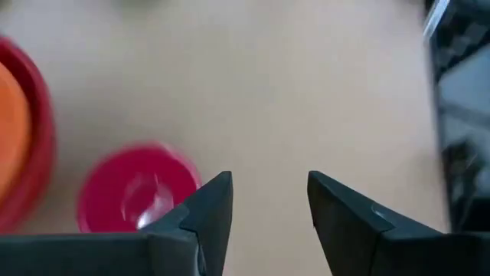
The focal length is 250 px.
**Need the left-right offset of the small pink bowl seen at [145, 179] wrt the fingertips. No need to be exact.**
Left: 0.13m

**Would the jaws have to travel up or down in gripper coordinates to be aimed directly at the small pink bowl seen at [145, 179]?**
Down

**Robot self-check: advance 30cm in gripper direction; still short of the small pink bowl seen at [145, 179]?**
No

